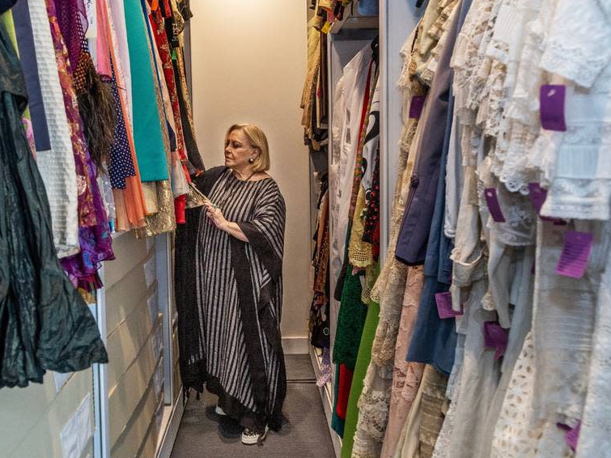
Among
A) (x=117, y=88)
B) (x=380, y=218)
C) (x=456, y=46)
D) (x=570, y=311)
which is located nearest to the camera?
(x=570, y=311)

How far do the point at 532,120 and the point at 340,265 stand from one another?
164cm

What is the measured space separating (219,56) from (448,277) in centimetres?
261

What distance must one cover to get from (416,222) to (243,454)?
5.38ft

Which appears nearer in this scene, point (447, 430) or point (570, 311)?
point (570, 311)

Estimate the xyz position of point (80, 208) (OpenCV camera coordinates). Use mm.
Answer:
(-356, -32, 888)

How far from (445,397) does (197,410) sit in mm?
1900

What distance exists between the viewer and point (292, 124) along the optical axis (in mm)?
3418

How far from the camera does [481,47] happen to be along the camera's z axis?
0.90m

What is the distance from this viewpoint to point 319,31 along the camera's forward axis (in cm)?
280

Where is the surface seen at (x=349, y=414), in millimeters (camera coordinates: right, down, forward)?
(120, 528, 1705)

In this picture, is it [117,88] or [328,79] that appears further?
[328,79]

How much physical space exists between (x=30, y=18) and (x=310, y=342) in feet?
9.24

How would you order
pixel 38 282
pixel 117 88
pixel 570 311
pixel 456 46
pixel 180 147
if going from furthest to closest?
pixel 180 147
pixel 117 88
pixel 456 46
pixel 570 311
pixel 38 282

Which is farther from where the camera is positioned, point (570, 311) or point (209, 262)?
point (209, 262)

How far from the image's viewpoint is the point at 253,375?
8.23 ft

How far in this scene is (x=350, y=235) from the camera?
1865mm

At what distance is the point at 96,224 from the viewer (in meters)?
0.93

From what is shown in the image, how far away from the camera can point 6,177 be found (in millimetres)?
599

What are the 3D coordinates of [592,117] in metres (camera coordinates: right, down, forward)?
(0.32, -0.13, 0.68)

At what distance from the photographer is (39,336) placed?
617 millimetres

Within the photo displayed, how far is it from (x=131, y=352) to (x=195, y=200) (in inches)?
25.9

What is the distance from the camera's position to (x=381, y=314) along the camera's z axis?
1.36 meters
